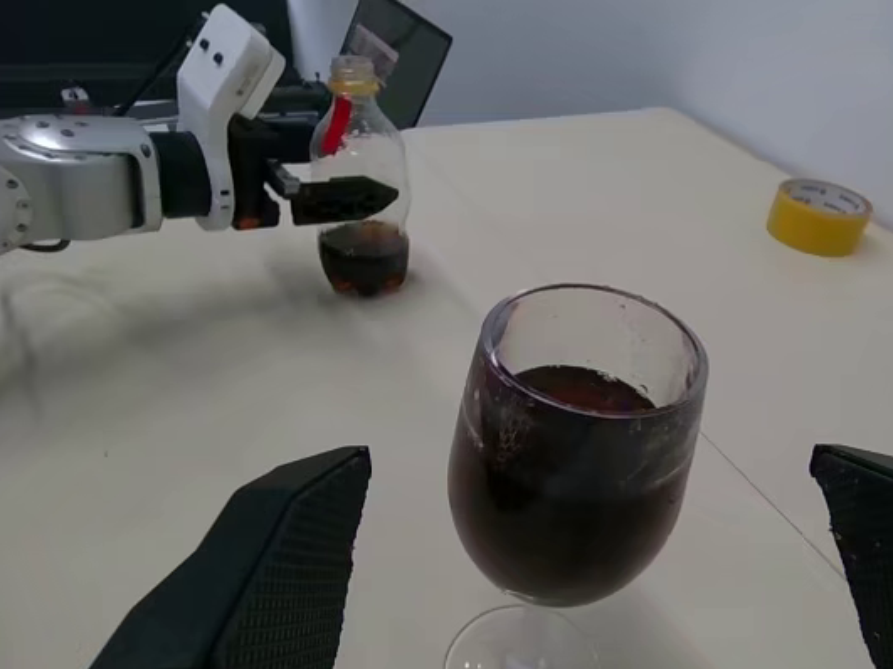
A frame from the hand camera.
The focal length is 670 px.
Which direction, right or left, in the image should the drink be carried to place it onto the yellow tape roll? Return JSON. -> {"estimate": "right"}
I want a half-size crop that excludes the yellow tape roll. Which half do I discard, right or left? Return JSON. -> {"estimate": "right"}
